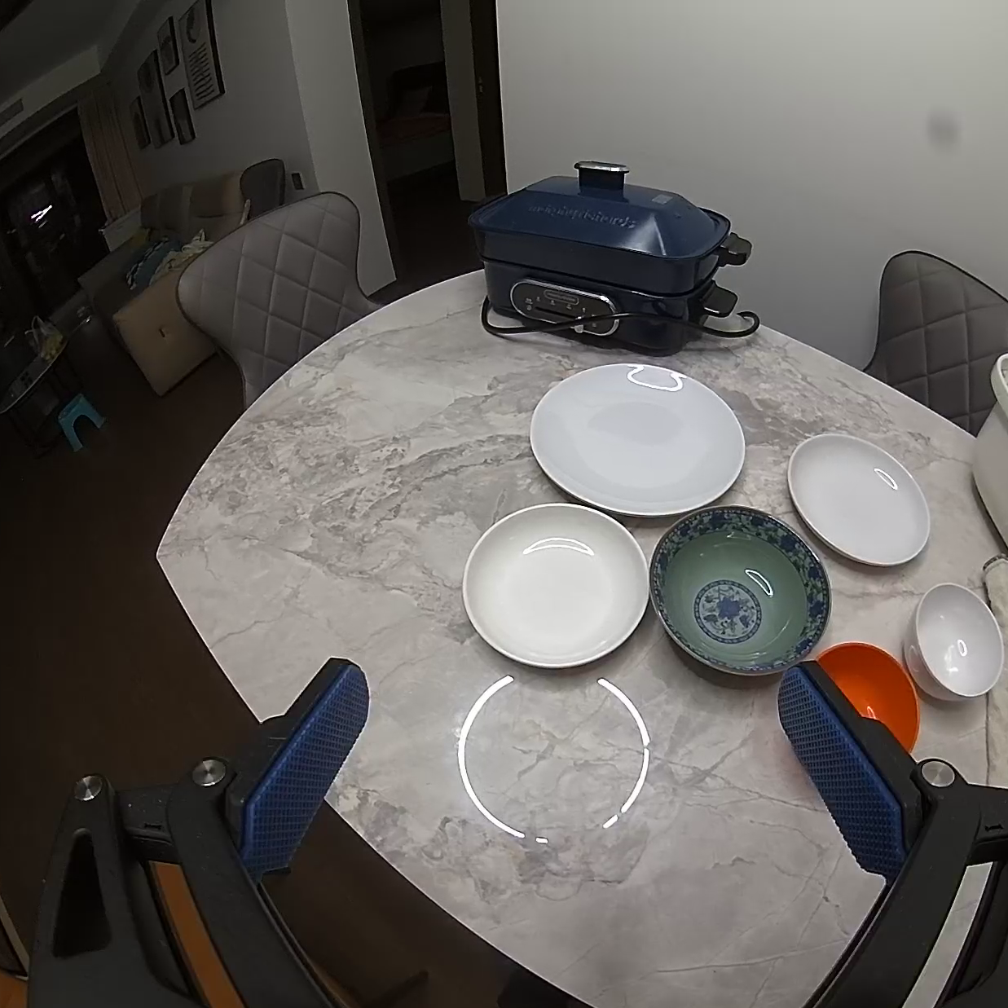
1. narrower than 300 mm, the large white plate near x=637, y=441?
yep
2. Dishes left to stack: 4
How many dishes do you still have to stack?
4 dishes.
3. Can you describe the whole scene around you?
A marble-patterned table holds several plates and bowls, with a dark blue electric cooker near the back edge. Grey quilted chairs stand around the table, and a dim living area with a sofa and framed pictures is off to the left. My two blue-padded gripper fingers reach in from the bottom of the view.
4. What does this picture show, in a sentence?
It shows an open gripper over a marble-patterned table set with empty plates and bowls and a blue electric cooker.
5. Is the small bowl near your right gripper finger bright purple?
No, it's orange.
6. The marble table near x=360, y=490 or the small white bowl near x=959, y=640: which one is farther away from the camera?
the marble table
